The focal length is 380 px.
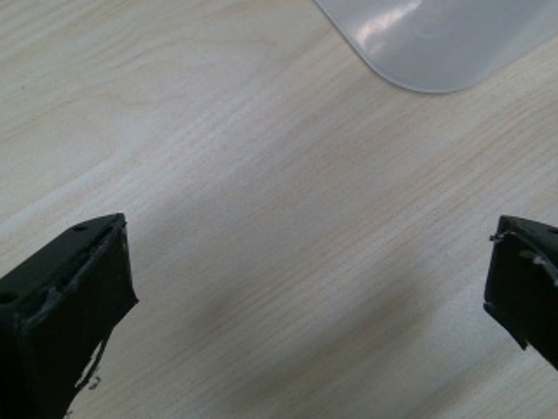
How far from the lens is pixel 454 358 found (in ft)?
0.378

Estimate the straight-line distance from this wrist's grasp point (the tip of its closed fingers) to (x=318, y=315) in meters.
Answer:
0.028

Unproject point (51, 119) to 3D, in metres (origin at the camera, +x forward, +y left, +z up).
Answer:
(0.141, 0.086, 0.034)

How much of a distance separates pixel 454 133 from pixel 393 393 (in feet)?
0.294

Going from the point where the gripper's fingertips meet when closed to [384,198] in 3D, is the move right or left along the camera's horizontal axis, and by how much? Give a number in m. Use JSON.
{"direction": "right", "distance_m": 0.028}

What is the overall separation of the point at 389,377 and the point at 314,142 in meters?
0.081

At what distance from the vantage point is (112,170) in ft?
0.445

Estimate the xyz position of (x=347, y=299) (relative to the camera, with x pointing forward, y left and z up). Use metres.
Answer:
(0.123, -0.022, -0.029)

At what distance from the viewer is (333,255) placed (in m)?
0.126

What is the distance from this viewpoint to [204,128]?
0.454 feet

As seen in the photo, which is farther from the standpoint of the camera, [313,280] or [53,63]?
[53,63]

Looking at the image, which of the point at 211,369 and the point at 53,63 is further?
the point at 53,63

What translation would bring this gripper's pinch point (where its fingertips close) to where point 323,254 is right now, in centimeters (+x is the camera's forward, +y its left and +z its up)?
(1.3, -0.7, -0.7)

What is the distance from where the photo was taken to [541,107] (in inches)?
5.37

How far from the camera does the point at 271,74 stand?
0.468 ft

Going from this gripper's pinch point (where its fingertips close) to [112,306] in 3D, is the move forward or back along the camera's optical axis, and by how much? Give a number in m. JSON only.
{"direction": "back", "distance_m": 0.029}

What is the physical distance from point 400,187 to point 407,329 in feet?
0.153

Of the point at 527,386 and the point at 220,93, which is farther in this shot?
the point at 220,93

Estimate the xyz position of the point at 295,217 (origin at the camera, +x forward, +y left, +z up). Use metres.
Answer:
(0.130, -0.006, -0.003)

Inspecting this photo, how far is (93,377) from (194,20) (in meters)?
0.135

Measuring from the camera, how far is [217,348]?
0.397 feet

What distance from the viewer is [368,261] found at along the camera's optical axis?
12.5cm

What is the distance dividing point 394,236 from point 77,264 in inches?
3.74

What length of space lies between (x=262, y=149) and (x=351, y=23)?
0.061 m

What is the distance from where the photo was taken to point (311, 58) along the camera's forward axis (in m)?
0.144
